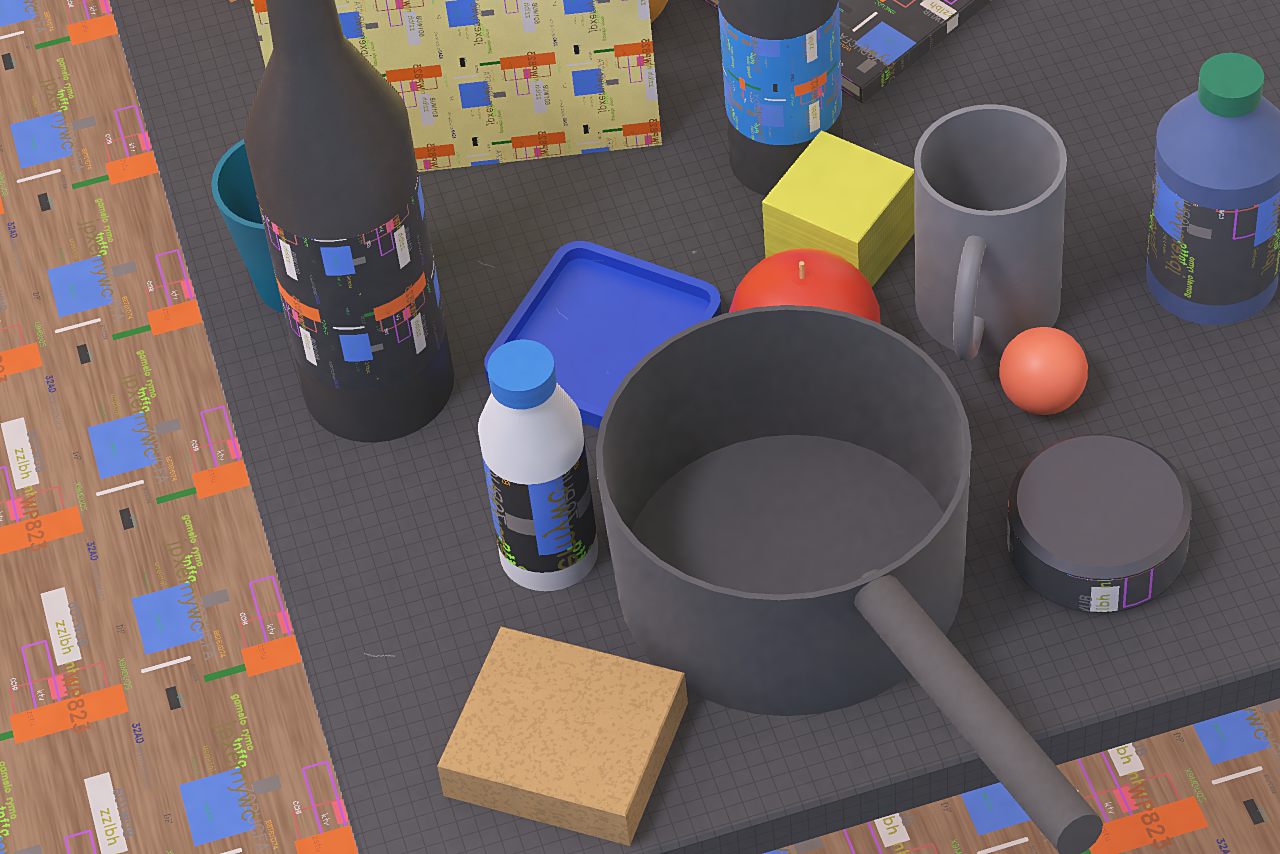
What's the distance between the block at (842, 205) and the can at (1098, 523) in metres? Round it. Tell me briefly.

Approximately 0.2 meters.

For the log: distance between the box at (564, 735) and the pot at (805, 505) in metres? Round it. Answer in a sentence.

The distance is about 0.2 meters.

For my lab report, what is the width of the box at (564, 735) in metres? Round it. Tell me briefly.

Roughly 0.1 meters.

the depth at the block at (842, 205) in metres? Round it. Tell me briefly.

Roughly 1.7 meters from the viewpoint.

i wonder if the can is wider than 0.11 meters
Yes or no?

No.

